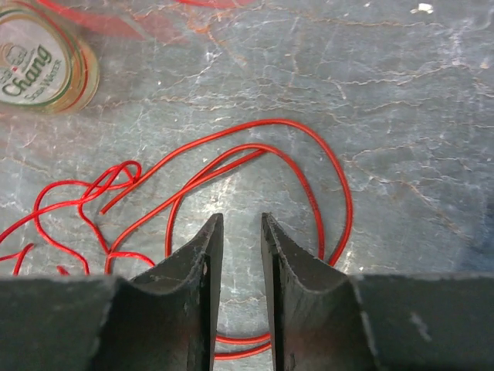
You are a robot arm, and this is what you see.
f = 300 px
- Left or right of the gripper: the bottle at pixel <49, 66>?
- left
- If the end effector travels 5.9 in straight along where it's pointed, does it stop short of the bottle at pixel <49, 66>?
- no
